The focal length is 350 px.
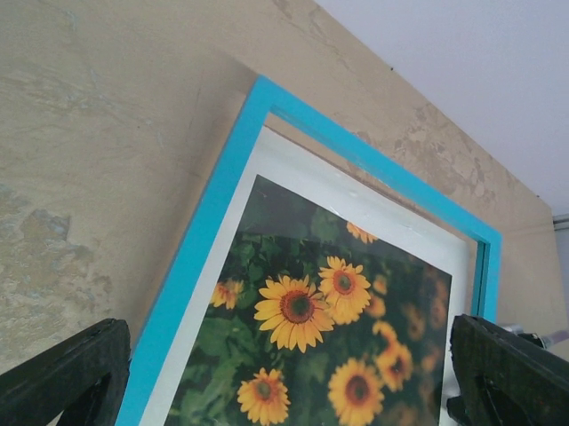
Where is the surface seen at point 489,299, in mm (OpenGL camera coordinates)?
(276, -116, -466)

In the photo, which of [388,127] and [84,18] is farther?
[388,127]

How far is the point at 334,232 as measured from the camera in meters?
0.363

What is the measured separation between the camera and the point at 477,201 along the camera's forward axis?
587mm

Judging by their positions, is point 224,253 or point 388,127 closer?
point 224,253

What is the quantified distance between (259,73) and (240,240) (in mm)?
180

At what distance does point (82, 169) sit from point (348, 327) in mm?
267

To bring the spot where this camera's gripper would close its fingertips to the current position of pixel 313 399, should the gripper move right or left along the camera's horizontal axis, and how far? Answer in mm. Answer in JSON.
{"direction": "right", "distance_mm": 22}

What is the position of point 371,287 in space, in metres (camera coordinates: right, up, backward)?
(0.091, -0.079, -0.369)

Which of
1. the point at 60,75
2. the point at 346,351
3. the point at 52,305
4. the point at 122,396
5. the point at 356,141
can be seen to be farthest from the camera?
the point at 356,141

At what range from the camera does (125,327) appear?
0.093m

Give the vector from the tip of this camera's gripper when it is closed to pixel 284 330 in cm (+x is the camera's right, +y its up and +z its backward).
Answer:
(-0.2, -6.6, -20.3)

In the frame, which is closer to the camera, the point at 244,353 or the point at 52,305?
the point at 52,305

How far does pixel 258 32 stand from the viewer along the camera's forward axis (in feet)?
1.223

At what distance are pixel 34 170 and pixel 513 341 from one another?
0.267 meters

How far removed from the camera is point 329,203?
371 mm

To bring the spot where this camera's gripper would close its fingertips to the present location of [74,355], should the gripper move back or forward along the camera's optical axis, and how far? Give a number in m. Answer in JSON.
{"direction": "back", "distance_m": 0.023}

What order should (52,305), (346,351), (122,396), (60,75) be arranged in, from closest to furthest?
1. (122,396)
2. (52,305)
3. (60,75)
4. (346,351)

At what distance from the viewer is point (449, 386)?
39.5 centimetres

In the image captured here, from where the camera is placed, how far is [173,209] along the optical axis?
0.899 feet

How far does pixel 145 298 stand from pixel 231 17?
0.947ft

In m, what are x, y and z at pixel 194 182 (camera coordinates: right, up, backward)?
(-0.076, 0.027, -0.289)

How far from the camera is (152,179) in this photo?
0.269 m

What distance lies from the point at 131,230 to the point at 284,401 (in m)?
0.183

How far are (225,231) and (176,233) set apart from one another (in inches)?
1.60

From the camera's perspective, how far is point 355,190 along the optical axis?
402 millimetres

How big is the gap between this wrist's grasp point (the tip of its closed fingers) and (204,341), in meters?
0.185
